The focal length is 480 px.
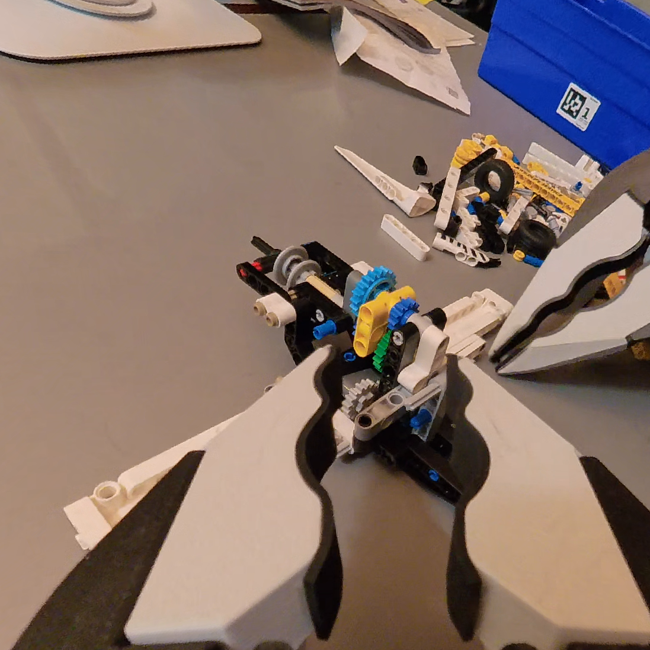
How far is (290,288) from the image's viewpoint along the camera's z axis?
0.207m

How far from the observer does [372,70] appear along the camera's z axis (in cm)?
51.7

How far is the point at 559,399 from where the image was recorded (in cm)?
24.2

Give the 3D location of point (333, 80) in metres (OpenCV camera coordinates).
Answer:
(0.015, -0.210, 0.473)

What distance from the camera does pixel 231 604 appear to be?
0.208 ft

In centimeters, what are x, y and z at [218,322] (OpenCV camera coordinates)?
(-4.6, 0.2, 23.4)

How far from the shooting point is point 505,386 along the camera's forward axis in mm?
242

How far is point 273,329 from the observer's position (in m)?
0.238

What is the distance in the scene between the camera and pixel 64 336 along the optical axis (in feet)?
0.697

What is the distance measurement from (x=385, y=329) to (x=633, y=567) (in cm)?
12.7

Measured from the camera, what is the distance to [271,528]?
0.075 meters

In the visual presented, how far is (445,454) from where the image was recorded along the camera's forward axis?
0.189 m

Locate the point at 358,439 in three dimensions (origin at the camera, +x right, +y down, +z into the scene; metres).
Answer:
(0.014, 0.045, 0.176)
